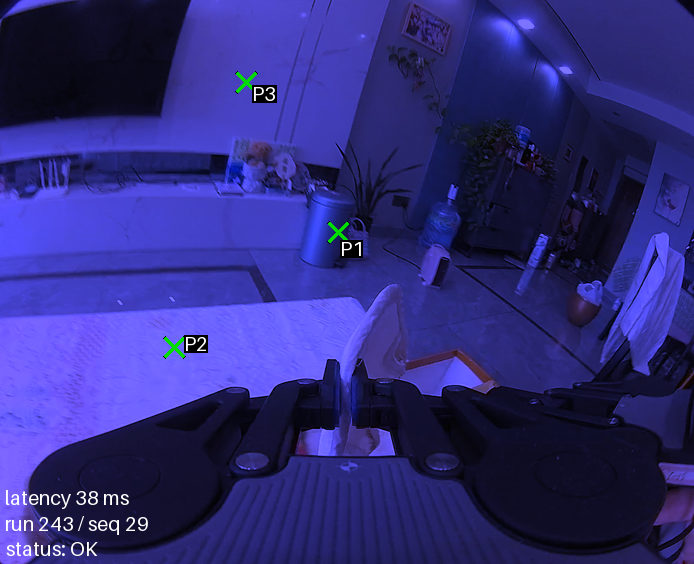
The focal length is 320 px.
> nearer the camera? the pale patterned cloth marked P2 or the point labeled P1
The pale patterned cloth marked P2
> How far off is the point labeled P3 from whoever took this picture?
146 cm
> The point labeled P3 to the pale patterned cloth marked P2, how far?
162 cm
